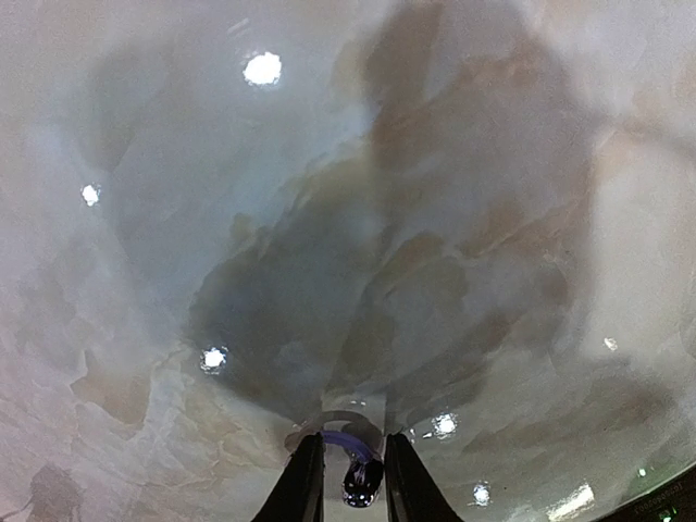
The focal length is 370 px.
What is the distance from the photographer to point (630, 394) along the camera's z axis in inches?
3.72

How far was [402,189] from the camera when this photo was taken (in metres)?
0.069

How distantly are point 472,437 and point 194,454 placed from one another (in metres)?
0.094

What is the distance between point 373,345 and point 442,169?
0.141 ft

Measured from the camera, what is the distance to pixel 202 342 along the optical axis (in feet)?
0.286

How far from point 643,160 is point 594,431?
0.310ft

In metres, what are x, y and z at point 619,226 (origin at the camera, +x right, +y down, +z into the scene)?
(0.063, -0.008, 0.070)

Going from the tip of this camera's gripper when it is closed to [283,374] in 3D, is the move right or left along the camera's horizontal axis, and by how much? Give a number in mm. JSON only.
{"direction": "left", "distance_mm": 18}

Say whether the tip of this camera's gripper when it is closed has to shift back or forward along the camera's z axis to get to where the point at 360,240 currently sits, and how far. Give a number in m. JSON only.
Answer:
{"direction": "back", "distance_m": 0.019}

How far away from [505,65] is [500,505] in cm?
15.7

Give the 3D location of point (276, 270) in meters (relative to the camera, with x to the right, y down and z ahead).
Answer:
(-0.015, 0.002, 0.078)

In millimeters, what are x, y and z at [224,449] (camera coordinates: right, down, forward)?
(-41, 63, 107)

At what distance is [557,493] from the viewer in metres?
0.121

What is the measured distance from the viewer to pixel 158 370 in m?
0.093

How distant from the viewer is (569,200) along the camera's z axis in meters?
0.069

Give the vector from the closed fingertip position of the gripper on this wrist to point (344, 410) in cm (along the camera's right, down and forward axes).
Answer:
(-0.3, -1.2, 0.2)

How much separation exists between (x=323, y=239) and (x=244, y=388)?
49 mm

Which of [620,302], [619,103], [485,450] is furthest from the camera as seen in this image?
[485,450]

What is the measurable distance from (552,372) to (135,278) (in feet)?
0.368

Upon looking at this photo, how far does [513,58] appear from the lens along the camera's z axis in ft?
0.188

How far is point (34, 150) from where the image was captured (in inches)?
2.59

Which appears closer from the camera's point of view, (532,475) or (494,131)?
(494,131)

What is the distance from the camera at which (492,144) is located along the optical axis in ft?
0.212

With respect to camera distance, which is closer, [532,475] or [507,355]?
[507,355]

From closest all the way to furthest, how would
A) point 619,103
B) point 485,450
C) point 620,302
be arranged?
point 619,103, point 620,302, point 485,450

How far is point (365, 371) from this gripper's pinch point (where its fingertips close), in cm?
2.6
